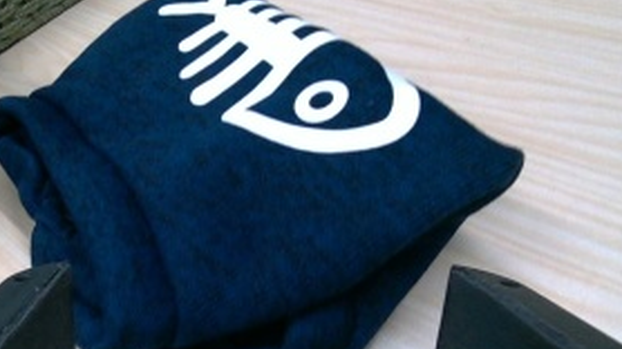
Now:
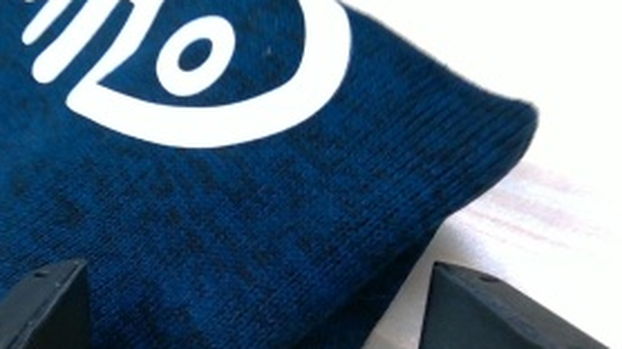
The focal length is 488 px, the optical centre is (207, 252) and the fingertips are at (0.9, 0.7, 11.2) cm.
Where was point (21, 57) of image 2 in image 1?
[179, 86]
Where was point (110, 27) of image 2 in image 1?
[253, 77]
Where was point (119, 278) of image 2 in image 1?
[263, 221]
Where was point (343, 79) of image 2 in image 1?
[415, 123]
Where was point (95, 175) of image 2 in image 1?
[251, 160]
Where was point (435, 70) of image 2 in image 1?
[468, 125]
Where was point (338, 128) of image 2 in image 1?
[412, 148]
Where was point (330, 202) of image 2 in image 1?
[407, 185]
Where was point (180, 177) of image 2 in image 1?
[308, 167]
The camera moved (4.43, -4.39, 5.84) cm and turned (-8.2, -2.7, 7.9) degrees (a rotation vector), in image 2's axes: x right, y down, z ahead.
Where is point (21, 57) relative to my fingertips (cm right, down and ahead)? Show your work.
Match in image 1: (179, 86)
Lens distortion: small
Without the rotation = (179, 86) rotated by (8.2, 2.7, -7.9) degrees = (172, 9)
Shift in x = 172 - 21 = 151 px
Pixels from centre = 172 - 207 = -35 px
Depth = (focal length · move right - pixels from centre · move ahead) / shift = (488 · 4.43 - (-35) · 5.84) / 151 = (2161.84 - (-204.4)) / 151 = 2366.24 / 151 = 15.7 cm
Right of the camera = (x - centre x) · depth / focal length = (21 - 207) · 15.7 / 488 = -6.0 cm
Down from the camera = (y - centre y) · depth / focal length = (57 - 252) · 15.7 / 488 = -6.3 cm
From the fingertips = (right, down, depth) - fingertips = (-6.0, -6.3, 15.7) - (0.9, 0.7, 11.2) = (-6.9, -7.0, 4.5) cm
Between the fingers? no
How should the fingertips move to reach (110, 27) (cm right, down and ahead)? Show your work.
Match in image 1: (253, 77)
Lens distortion: small
Without the rotation = (253, 77) rotated by (8.2, 2.7, -7.9) degrees = (249, -14)
Shift in x = 249 - 110 = 139 px
Pixels from centre = 249 - 207 = 42 px
Depth = (focal length · move right - pixels from centre · move ahead) / shift = (488 · 4.43 - 42 · 5.84) / 139 = (2161.84 - 245.28) / 139 = 1916.56 / 139 = 13.8 cm
Right of the camera = (x - centre x) · depth / focal length = (110 - 207) · 13.8 / 488 = -2.7 cm
Down from the camera = (y - centre y) · depth / focal length = (27 - 252) · 13.8 / 488 = -6.4 cm
From the fingertips = (right, down, depth) - fingertips = (-2.7, -6.4, 13.8) - (0.9, 0.7, 11.2) = (-3.6, -7.1, 2.6) cm
Between the fingers? no
